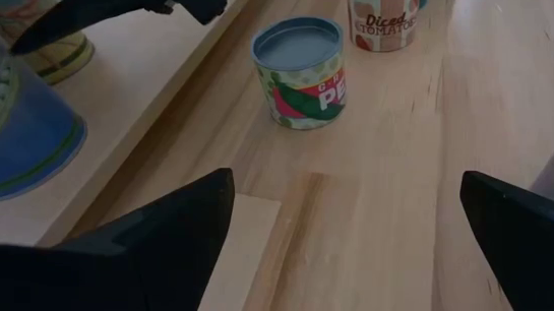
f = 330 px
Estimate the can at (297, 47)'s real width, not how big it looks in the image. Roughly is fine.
approximately 6 centimetres
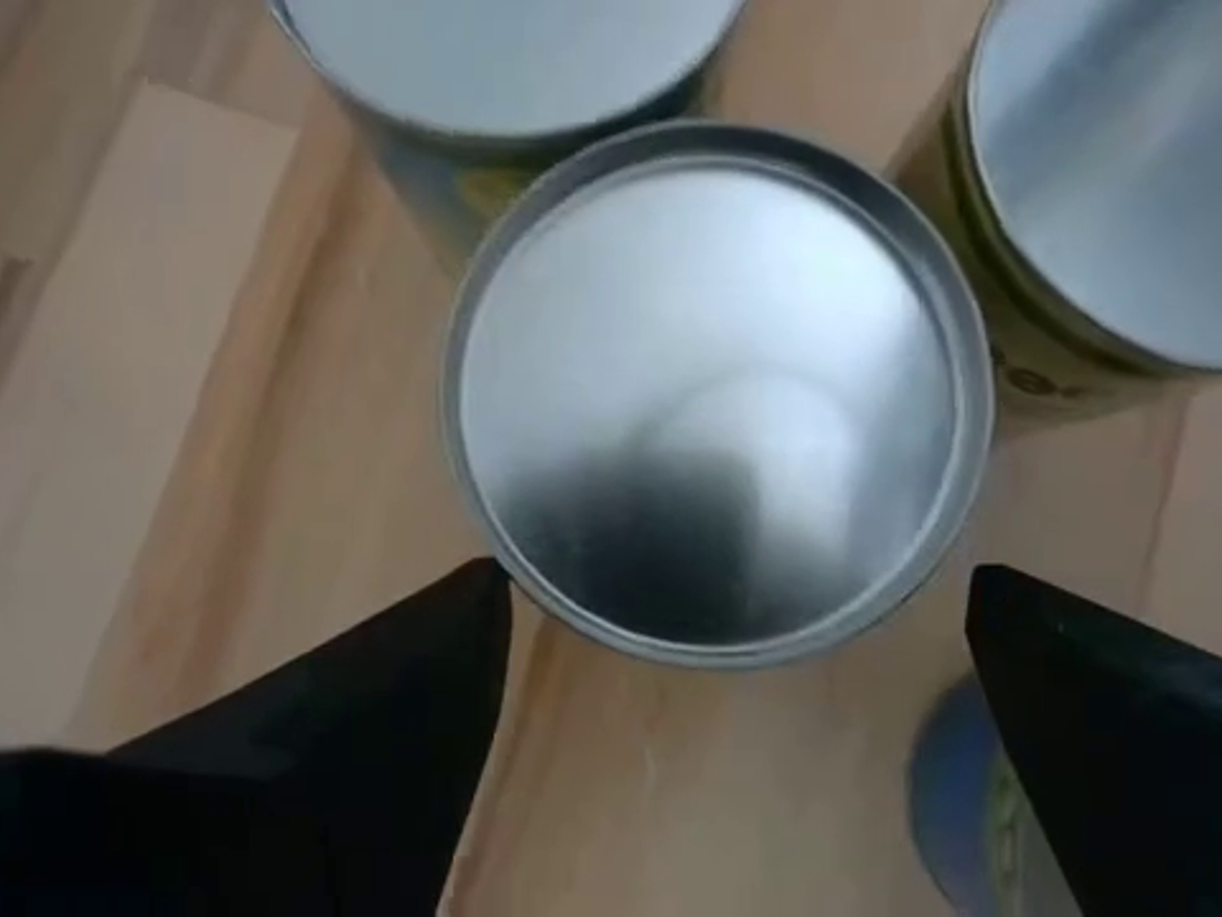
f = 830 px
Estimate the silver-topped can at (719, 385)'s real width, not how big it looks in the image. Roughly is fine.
approximately 7 centimetres
